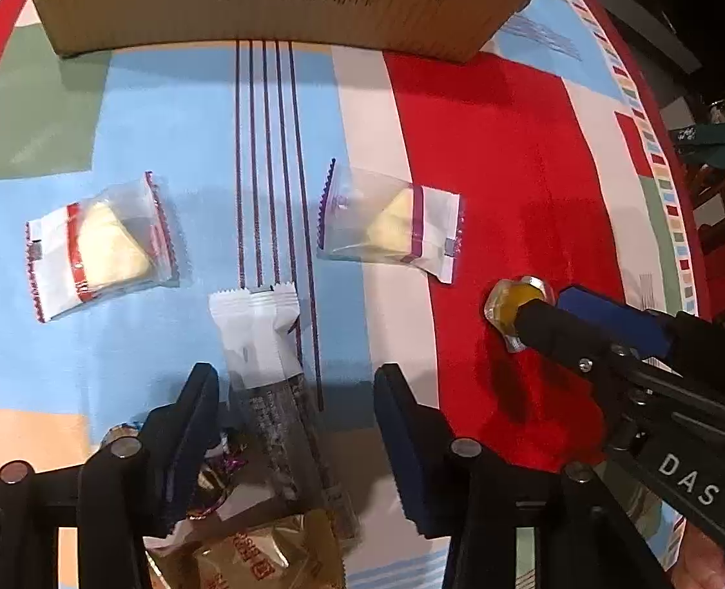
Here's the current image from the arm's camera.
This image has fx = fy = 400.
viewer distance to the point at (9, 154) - 11.4 cm
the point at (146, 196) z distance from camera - 13.2 cm
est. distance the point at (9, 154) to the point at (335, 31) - 16.7 cm
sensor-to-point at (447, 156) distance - 18.7 cm
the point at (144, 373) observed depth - 12.6 cm
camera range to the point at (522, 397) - 18.1 cm
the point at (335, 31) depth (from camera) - 16.4 cm
